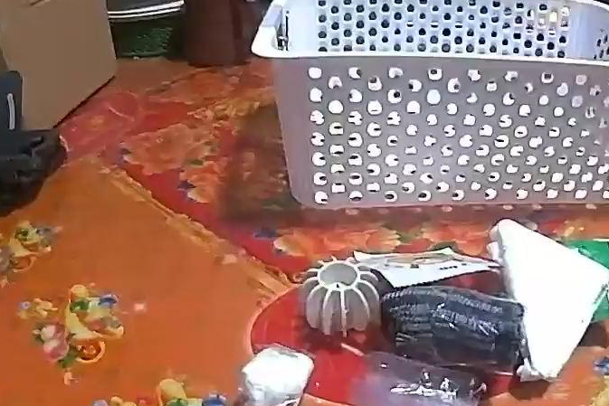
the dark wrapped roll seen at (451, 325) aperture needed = 0.038 m
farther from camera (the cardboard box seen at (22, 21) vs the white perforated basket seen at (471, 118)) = the cardboard box
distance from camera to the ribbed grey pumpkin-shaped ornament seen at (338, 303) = 0.280 m
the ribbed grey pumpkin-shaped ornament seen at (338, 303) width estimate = 0.041 m
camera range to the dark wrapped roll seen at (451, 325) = 0.252 m
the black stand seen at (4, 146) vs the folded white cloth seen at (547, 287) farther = the black stand
